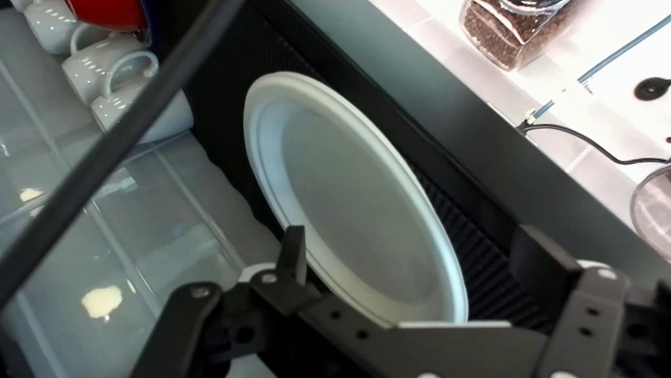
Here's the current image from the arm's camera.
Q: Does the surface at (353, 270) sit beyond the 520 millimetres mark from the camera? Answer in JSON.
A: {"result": false}
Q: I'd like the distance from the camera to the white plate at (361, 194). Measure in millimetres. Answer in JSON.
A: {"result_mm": 242}
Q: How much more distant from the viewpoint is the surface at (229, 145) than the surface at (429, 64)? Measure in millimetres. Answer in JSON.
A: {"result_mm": 234}
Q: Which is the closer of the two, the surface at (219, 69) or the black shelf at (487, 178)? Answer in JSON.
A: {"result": "black shelf at (487, 178)"}
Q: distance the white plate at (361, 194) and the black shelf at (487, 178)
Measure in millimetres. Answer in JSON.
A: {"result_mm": 82}
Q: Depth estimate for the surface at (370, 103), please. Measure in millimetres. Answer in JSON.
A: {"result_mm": 210}
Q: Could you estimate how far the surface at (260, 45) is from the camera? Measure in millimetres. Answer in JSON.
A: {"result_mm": 270}
